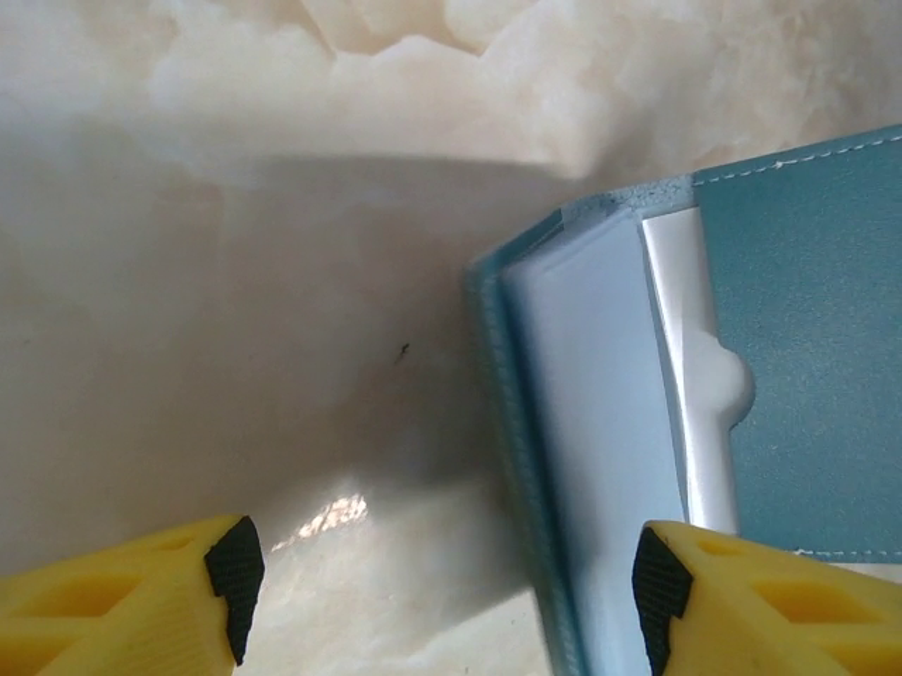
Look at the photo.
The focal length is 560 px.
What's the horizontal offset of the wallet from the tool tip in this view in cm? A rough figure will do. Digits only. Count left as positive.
-6
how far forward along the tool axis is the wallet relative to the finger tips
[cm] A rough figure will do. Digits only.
5
